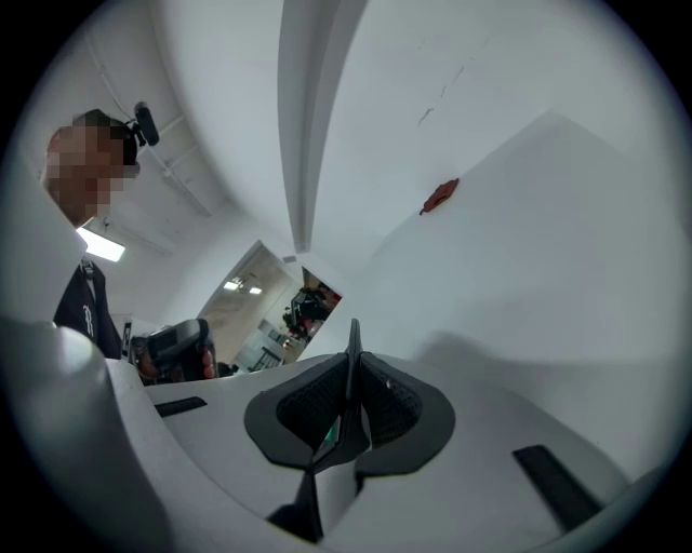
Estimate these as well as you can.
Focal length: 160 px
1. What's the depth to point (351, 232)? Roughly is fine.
112 cm from the camera.
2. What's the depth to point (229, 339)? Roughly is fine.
463 cm from the camera.
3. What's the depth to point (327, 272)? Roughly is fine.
212 cm from the camera.
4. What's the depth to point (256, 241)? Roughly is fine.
201 cm from the camera.
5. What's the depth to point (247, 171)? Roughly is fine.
95 cm from the camera.
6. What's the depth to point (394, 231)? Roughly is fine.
84 cm from the camera.
